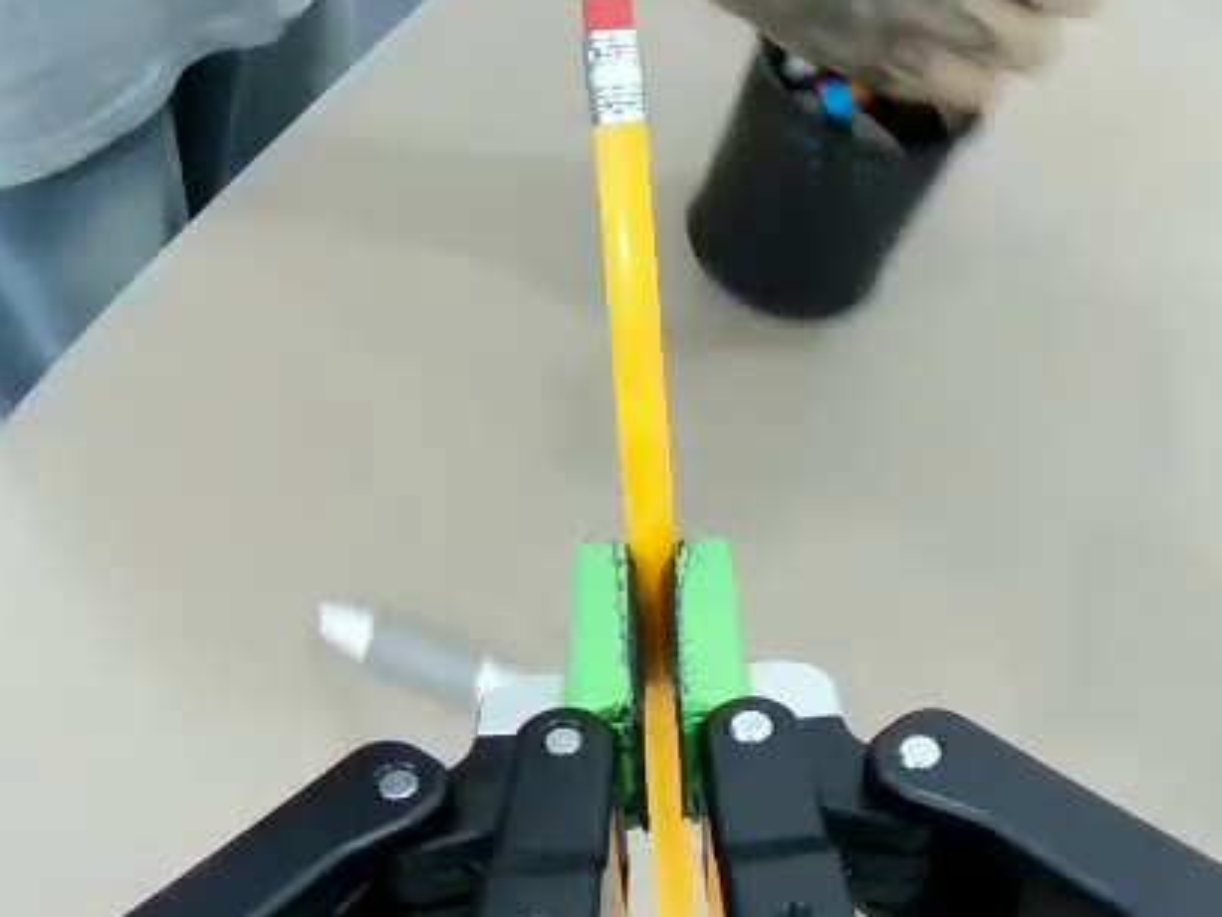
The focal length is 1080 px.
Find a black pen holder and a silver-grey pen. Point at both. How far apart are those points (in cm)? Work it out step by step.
Black pen holder: pixel (808, 201), depth ≈ 35.0 cm
Silver-grey pen: pixel (404, 652), depth ≈ 29.9 cm
Offset across the image ≈ 18.3 cm
Depth offset = 35.0 - 29.9 = 5.1 cm
Distance = sqrt(offset across the image^2 + depth offset^2) = sqrt(18.3^2 + 5.1^2) = 19.0 cm
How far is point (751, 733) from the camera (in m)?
0.10
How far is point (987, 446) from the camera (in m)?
0.39
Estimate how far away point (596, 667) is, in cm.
12.0
